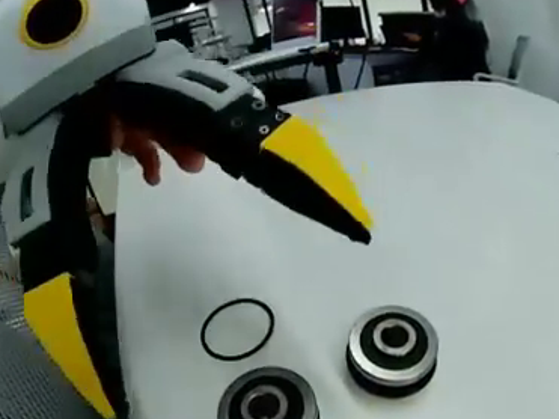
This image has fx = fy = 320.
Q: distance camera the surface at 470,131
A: around 38.4 cm
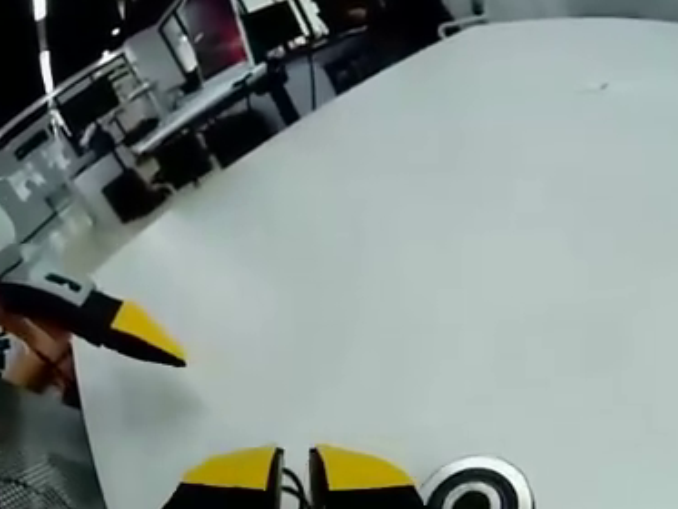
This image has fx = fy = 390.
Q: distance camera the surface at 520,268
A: around 20.1 cm
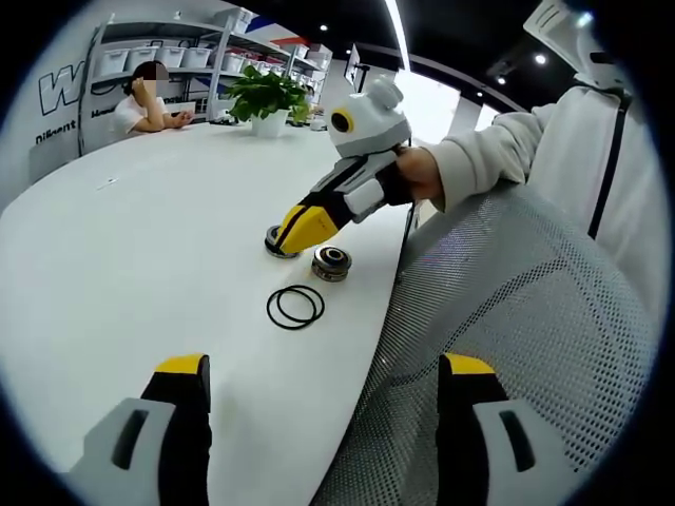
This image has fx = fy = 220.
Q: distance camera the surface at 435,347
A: around 17.3 cm
